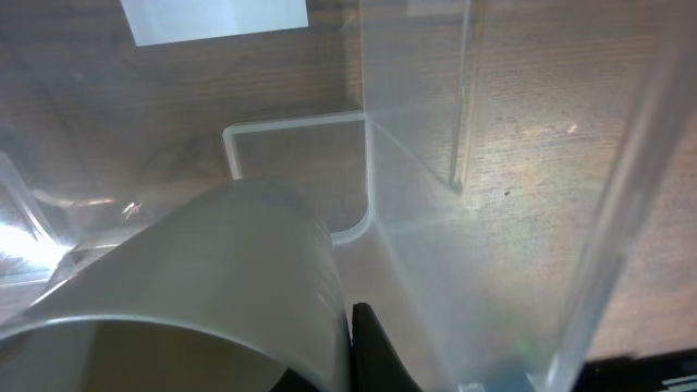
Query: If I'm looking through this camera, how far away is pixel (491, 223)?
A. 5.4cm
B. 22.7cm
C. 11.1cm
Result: B
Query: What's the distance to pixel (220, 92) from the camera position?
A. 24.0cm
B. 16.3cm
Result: B
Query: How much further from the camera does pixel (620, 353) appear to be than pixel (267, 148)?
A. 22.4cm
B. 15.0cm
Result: B
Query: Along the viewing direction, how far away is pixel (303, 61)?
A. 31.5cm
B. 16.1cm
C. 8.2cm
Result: B
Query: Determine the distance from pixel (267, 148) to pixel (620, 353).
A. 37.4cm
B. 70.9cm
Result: A
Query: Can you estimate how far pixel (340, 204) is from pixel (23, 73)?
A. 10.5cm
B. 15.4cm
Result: B
